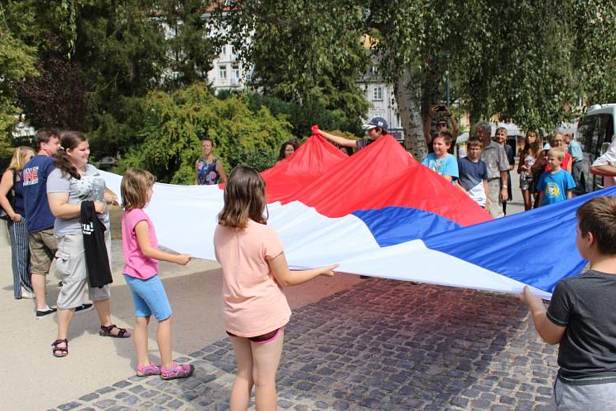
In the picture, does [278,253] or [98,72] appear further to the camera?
[98,72]

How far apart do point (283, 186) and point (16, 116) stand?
17.0m

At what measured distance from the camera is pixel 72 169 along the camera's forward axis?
458 centimetres

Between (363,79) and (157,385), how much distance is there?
28.7 meters

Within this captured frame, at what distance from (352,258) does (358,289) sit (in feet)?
9.49

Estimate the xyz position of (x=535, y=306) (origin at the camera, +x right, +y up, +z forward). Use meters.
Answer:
(1.01, -0.45, 2.47)

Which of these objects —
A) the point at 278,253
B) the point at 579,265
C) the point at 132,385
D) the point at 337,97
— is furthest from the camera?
the point at 337,97

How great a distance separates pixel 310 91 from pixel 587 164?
289 inches

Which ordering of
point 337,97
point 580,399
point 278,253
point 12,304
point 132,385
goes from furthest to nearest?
point 337,97 > point 12,304 > point 132,385 > point 278,253 > point 580,399

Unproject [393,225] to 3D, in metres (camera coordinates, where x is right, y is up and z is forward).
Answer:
(0.72, -0.17, 4.72)

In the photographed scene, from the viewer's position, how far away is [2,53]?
50.7ft

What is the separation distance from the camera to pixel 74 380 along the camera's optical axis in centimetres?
422

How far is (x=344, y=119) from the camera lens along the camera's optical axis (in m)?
22.0

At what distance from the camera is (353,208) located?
206 inches

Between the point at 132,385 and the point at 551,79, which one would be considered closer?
the point at 132,385

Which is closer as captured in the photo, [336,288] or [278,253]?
[278,253]

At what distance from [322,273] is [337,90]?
3074cm

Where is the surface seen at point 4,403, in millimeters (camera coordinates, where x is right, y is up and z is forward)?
(-2084, -1357, 3872)

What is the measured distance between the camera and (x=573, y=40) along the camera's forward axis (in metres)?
9.04

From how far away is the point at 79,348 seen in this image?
16.0 feet

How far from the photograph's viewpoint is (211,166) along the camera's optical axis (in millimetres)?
7916

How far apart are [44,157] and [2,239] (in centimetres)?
225

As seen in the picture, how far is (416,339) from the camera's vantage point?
16.0ft
